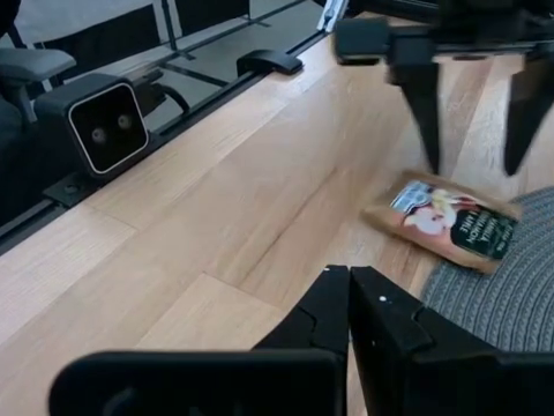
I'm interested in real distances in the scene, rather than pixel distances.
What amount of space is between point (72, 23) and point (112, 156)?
1.932 metres

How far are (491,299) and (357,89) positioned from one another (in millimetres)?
217

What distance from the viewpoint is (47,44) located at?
1.734 meters

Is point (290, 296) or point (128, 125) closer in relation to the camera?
point (290, 296)

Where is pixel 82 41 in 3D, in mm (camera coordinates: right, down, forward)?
(-899, -777, 1850)

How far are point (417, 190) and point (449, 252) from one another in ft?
0.166

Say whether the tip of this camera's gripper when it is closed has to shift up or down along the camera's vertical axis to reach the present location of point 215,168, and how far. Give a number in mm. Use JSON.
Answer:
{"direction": "up", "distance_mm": 44}

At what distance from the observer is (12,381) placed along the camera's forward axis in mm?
150

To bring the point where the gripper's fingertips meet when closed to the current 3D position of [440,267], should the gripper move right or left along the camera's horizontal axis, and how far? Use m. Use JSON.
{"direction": "right", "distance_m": 0.060}

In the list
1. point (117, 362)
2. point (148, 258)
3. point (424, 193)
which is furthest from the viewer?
point (424, 193)

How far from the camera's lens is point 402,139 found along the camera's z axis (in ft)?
0.876

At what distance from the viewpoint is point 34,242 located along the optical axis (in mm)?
202

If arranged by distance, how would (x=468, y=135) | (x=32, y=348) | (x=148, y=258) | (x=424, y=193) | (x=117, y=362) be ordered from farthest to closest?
(x=468, y=135)
(x=424, y=193)
(x=148, y=258)
(x=32, y=348)
(x=117, y=362)

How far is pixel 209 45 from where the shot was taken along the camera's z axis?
7.691ft

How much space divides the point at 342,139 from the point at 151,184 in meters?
0.131

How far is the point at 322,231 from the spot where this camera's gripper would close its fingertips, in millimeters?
95

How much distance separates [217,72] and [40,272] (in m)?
2.035

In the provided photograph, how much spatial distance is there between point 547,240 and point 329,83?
214 mm

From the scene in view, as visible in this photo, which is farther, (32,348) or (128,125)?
(128,125)

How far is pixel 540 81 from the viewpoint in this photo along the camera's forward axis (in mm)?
199

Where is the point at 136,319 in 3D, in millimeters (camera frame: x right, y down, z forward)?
(-59, 48, 168)

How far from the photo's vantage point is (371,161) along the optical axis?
0.248 meters

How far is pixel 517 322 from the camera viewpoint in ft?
0.515

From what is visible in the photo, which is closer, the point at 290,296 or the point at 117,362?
the point at 117,362

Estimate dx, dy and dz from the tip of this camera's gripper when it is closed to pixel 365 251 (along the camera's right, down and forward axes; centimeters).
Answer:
(2.4, 0.3, 8.4)

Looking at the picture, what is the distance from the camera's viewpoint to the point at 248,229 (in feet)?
0.674

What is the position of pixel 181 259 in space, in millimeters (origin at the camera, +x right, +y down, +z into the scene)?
(-46, 25, 192)
